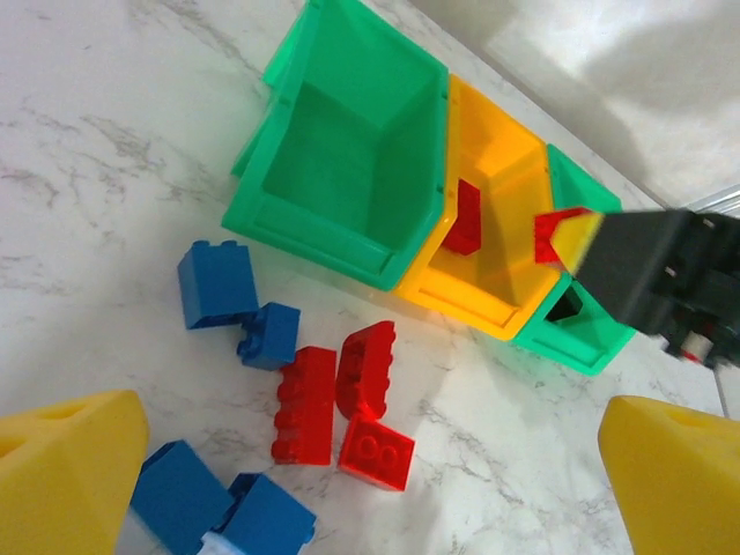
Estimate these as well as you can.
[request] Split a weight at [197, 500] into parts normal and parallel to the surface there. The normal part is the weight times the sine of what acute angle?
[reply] about 89 deg
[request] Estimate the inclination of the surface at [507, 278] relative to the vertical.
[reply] about 3 deg
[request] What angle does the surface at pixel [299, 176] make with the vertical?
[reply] about 89 deg
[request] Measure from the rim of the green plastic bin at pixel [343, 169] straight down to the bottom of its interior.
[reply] about 7.7 centimeters
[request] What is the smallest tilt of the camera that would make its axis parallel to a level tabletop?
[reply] about 49 deg
